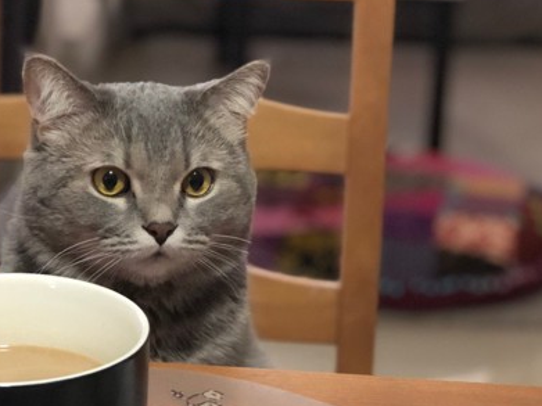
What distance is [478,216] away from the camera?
2.40 meters

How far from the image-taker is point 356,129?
0.97 meters

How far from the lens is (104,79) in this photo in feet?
2.97

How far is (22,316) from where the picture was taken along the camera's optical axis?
540 millimetres

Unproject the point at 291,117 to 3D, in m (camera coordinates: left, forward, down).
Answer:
(-0.02, 0.96, -0.07)

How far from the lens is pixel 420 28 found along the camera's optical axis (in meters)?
2.45

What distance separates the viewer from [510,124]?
112 inches

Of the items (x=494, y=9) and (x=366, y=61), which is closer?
(x=366, y=61)

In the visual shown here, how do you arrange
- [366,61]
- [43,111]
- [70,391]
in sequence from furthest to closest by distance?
[366,61] > [43,111] > [70,391]

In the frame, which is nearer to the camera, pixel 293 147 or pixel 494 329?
pixel 293 147

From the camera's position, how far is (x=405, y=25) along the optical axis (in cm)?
212

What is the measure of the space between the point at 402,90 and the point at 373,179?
1.54 metres

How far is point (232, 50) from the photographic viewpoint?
215 cm

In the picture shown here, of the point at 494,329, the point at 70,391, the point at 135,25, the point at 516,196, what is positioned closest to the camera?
the point at 70,391

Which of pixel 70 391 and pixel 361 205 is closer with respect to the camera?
pixel 70 391

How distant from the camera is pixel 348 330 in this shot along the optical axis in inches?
38.6

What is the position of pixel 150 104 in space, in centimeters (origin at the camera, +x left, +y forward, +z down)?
(8, 78, -7)

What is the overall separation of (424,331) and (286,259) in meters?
0.28

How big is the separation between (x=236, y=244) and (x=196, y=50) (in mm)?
1055

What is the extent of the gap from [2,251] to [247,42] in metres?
1.46

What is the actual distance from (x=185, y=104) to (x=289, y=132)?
19 cm

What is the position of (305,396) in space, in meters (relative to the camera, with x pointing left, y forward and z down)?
(-0.02, 0.67, 0.11)

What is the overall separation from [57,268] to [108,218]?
0.05 meters
